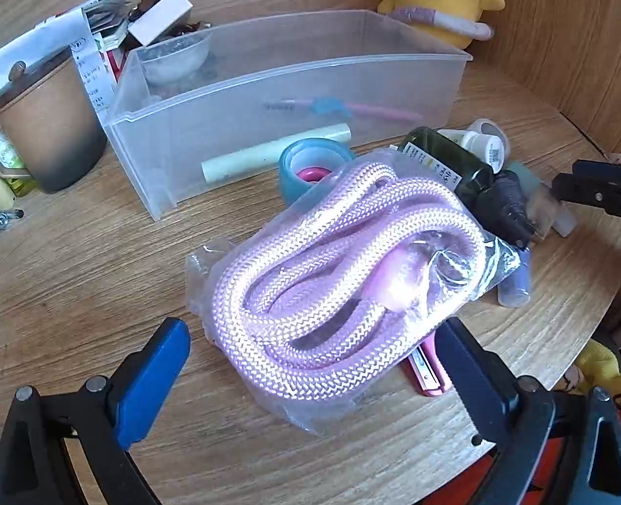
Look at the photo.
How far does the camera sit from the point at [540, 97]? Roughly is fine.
Around 0.30 meters.
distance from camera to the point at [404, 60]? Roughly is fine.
Around 0.16 meters.
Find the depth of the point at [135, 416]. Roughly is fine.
Around 0.06 meters.
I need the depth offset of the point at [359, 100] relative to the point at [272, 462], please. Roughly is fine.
Around 0.07 meters.
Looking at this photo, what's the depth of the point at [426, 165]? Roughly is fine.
Around 0.16 meters.
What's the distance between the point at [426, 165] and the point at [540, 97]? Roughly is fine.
Around 0.36 meters.
